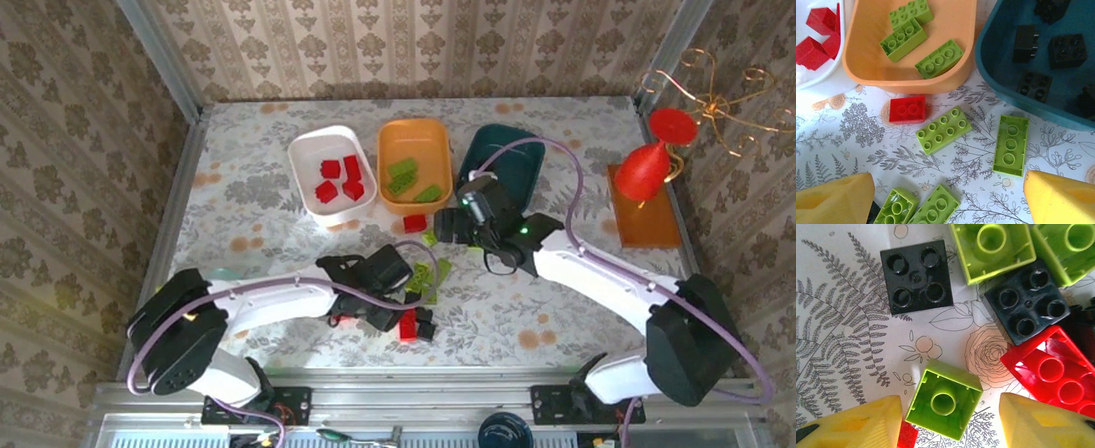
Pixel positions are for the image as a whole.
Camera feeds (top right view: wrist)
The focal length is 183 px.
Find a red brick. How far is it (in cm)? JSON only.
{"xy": [907, 109], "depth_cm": 23.3}
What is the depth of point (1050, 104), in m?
0.209
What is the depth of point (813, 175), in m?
0.269
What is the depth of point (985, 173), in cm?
21.1
